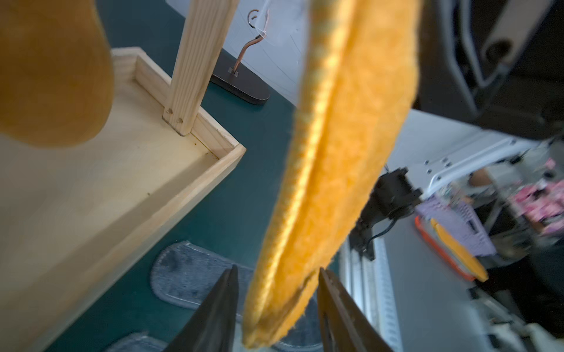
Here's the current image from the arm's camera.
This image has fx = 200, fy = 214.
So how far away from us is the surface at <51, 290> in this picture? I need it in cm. 17.2 centimetres.
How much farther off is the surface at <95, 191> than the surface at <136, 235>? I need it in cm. 3.9 centimetres.
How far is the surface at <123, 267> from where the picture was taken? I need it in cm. 19.2 centimetres.
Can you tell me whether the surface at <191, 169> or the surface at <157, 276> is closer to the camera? The surface at <157, 276>.
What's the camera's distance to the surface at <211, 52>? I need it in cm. 24.5 centimetres.
